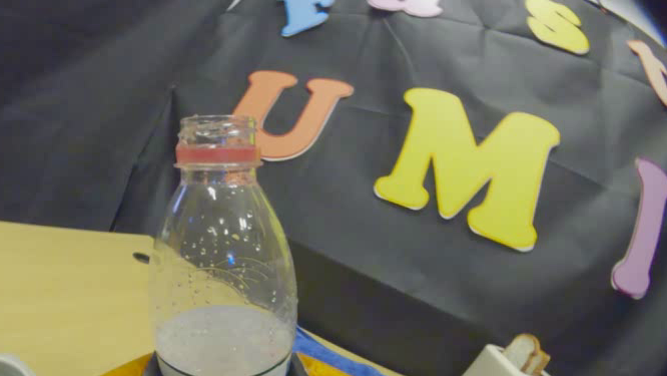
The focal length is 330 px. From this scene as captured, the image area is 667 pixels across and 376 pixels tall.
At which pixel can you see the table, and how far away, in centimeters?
(28, 289), 29.1 centimeters

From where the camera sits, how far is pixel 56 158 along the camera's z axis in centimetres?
75.4

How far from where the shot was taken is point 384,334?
0.575m

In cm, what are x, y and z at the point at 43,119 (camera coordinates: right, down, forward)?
(-88.8, -28.8, 69.3)

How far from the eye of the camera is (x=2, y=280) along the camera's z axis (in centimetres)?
26.9

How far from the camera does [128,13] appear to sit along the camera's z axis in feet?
2.787

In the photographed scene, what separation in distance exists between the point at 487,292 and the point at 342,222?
0.347 metres

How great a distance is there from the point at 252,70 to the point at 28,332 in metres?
1.037

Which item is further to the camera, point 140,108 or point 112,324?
point 140,108

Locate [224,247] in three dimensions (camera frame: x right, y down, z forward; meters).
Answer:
(-0.034, 0.021, 0.095)

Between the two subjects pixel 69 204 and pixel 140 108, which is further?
pixel 140 108

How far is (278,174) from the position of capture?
79.0 cm

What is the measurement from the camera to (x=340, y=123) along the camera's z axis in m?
0.794

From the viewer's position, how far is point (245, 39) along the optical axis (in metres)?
1.106

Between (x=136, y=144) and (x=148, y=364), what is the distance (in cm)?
114.1

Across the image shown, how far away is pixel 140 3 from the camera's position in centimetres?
87.7

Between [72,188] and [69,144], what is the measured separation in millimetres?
175

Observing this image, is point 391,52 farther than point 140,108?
No
